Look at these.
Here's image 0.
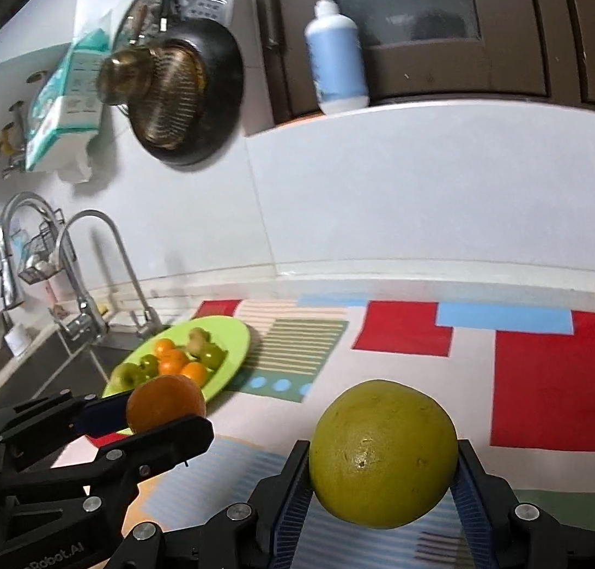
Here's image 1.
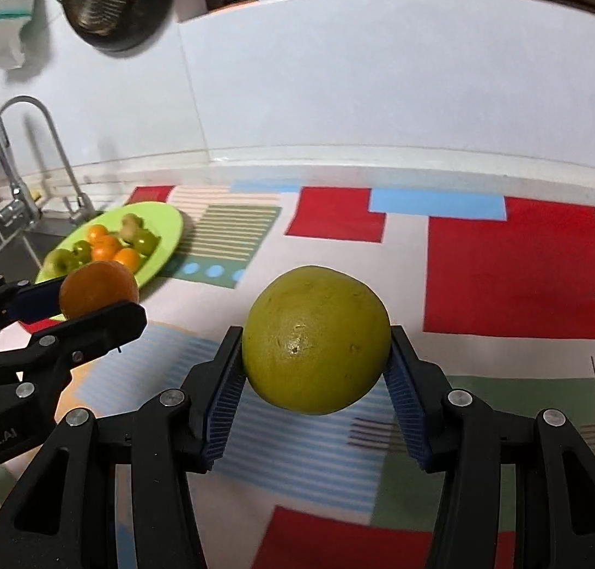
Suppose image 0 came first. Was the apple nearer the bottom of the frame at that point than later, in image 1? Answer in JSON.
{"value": "yes"}
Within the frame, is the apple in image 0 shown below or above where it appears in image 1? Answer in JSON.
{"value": "below"}
